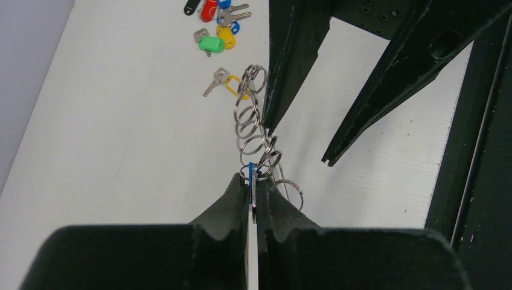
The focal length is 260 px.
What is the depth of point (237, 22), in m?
0.41
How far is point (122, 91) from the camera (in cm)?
45.9
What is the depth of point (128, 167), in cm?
43.2
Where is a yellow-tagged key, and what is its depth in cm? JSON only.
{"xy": [224, 33], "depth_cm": 40.7}
